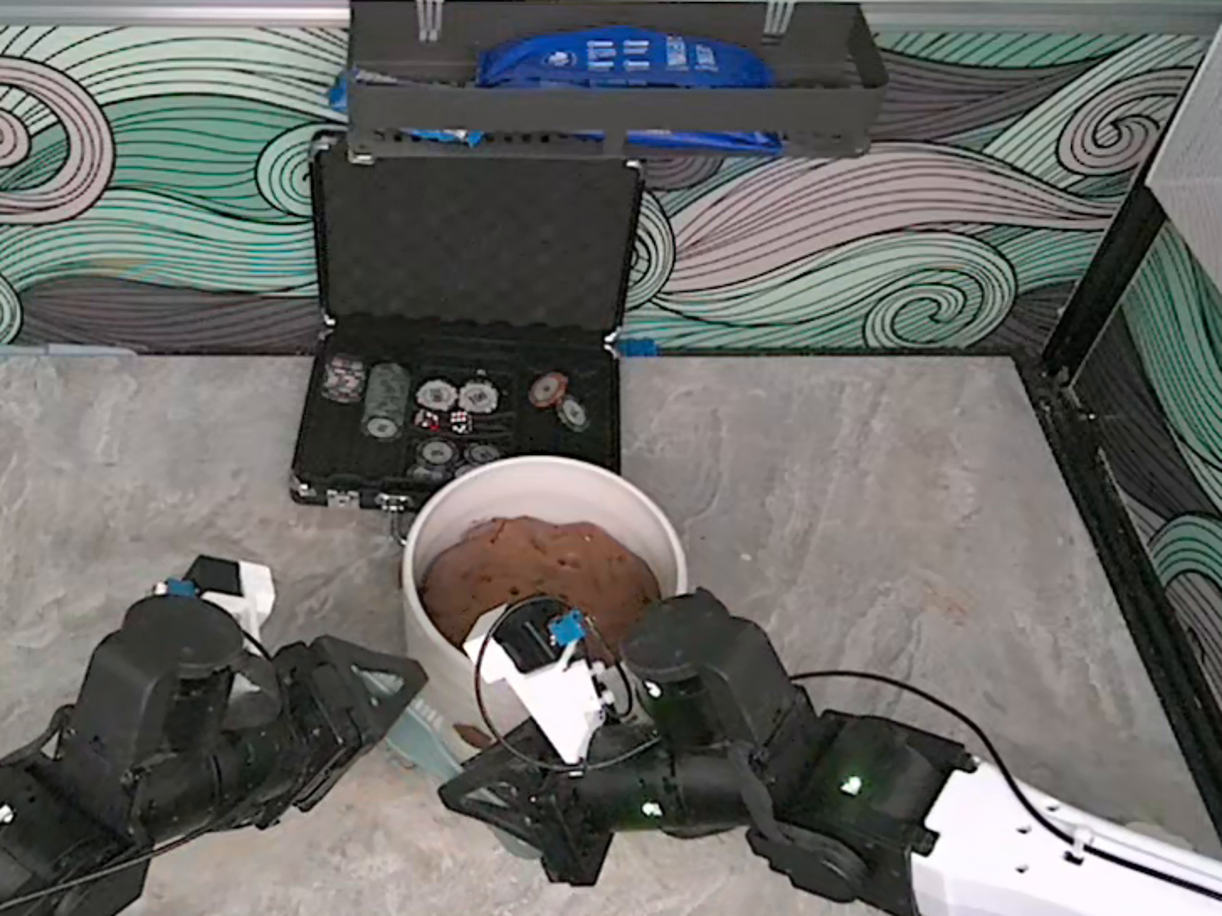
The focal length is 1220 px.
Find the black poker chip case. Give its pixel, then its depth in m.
(473, 300), 1.179 m
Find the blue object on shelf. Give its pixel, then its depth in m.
(508, 63), 0.949 m
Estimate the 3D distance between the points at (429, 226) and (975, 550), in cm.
57.2
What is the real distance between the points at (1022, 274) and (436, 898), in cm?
83.0
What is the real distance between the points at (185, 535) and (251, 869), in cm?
31.9
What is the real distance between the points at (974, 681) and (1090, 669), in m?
0.098
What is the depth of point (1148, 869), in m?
0.490
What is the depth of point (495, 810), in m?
0.707
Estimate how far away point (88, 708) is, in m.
0.553
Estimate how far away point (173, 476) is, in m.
1.136
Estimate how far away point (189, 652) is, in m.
0.558
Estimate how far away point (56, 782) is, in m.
0.572
